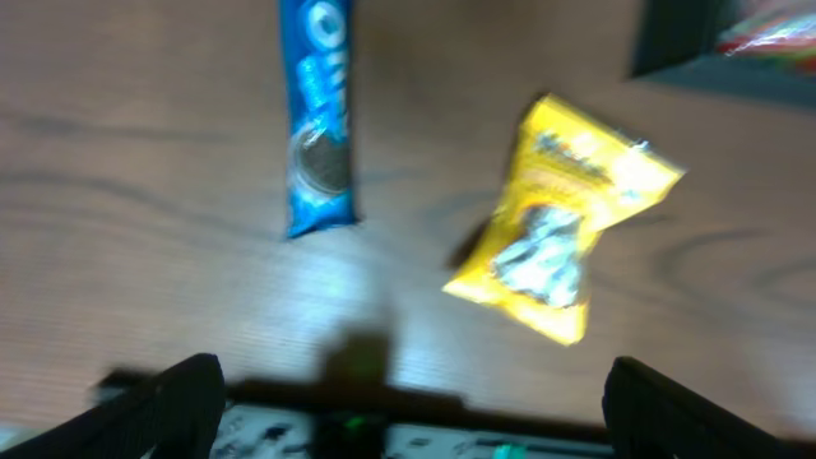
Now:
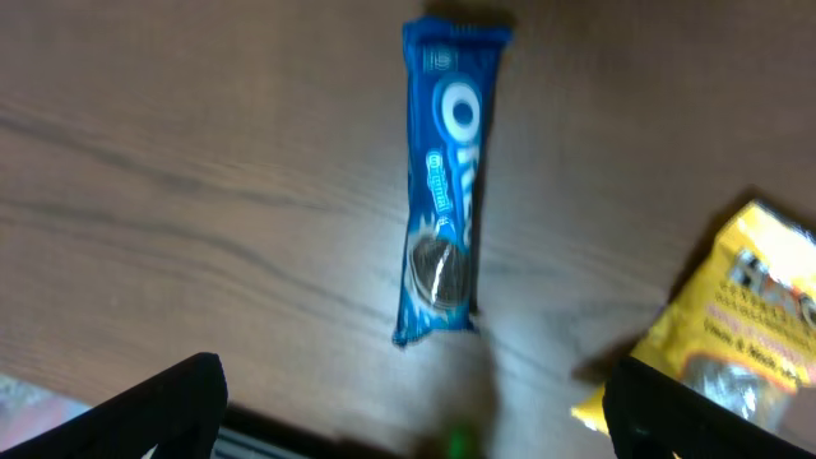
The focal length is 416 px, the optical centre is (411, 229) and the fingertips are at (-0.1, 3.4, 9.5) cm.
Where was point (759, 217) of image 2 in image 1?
[551, 104]
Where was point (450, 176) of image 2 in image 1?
[320, 76]
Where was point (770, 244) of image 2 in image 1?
[558, 120]
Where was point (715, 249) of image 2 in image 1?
[524, 131]
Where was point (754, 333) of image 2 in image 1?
[556, 182]
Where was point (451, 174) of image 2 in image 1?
[322, 74]
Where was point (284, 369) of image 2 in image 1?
[179, 311]
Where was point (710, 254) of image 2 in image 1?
[522, 136]
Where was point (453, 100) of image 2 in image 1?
[319, 13]
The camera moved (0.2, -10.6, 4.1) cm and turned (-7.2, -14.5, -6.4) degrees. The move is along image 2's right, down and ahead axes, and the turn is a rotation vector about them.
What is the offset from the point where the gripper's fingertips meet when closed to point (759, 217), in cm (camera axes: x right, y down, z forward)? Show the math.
In image 1: (551, 104)
Lens distortion: small
With the camera's turn undone = (551, 104) rotated by (7.2, 14.5, 6.4) degrees = (713, 48)
Shift in y = 48 - 217 = -169 px
Pixels from centre = 48 - 229 = -181 px
Depth = (focal length · move down - pixels from centre · move ahead) / shift = (416 · (-10.6) - (-181) · 4.1) / (-169) = (-4409.6 - (-742.1)) / (-169) = -3667.5 / (-169) = 21.7 cm
Right of the camera ≈ 18.5 cm
Down from the camera ≈ -0.7 cm
Offset = (right, down, depth) - fingertips = (18.5, -0.7, 21.7) - (-0.1, 3.4, 9.5) = (18.6, -4.1, 12.2) cm
Between the fingers? no
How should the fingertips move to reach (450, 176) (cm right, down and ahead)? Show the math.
In image 1: (320, 76)
Lens distortion: small
With the camera's turn undone = (320, 76) rotated by (7.2, 14.5, 6.4) degrees = (446, 13)
Shift in y = 13 - 176 = -163 px
Pixels from centre = 13 - 229 = -216 px
Depth = (focal length · move down - pixels from centre · move ahead) / shift = (416 · (-10.6) - (-216) · 4.1) / (-163) = (-4409.6 - (-885.6)) / (-163) = -3524 / (-163) = 21.6 cm
Right of the camera = (x - centre x) · depth / focal length = (450 - 411) · 21.6 / 416 = 2.0 cm
Down from the camera = (y - centre y) · depth / focal length = (176 - 229) · 21.6 / 416 = -2.8 cm
Offset = (right, down, depth) - fingertips = (2.0, -2.8, 21.6) - (-0.1, 3.4, 9.5) = (2.1, -6.2, 12.1) cm
Between the fingers? no
